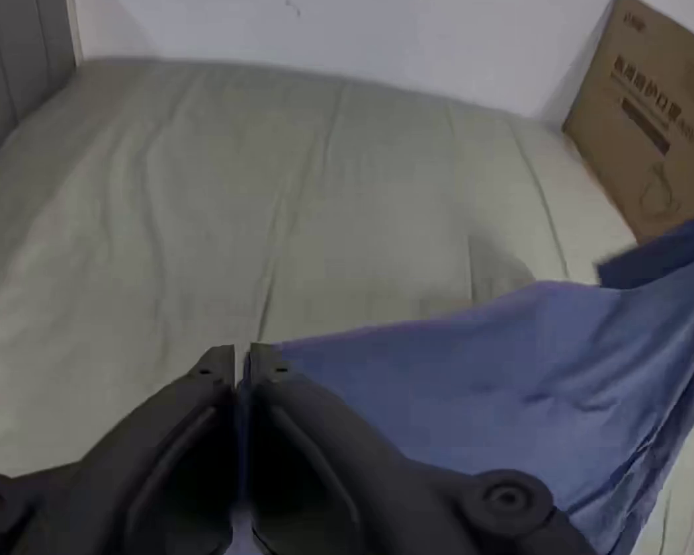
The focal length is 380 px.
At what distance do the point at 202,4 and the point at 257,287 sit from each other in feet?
2.401

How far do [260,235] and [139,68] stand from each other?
0.621m

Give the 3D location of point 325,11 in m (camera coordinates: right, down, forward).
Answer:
(-0.017, -0.629, 0.752)

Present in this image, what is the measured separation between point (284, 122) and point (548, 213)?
58.6cm

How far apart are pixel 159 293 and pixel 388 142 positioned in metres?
0.538

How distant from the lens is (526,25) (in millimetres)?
819

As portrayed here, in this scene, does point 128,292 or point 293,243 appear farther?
point 293,243

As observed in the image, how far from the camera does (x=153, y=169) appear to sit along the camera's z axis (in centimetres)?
53.0

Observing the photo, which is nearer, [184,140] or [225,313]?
[225,313]

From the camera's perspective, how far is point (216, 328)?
0.416m

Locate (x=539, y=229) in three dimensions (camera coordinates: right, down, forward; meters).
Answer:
(0.383, -0.073, 0.695)

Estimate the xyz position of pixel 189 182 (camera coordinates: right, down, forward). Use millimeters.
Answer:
(-243, -145, 533)

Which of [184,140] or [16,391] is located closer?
[16,391]

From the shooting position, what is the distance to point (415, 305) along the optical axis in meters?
0.514

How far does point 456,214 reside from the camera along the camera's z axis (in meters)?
0.653

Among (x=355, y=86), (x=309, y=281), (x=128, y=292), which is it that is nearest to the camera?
(x=128, y=292)

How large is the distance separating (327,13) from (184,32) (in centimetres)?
37.1

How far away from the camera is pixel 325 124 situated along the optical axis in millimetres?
726

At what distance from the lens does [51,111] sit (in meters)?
0.551

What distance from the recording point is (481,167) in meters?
0.773

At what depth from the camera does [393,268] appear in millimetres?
543

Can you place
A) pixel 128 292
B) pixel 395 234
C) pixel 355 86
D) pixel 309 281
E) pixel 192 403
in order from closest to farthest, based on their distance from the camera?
pixel 192 403 < pixel 128 292 < pixel 309 281 < pixel 395 234 < pixel 355 86

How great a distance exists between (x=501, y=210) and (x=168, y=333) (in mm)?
614
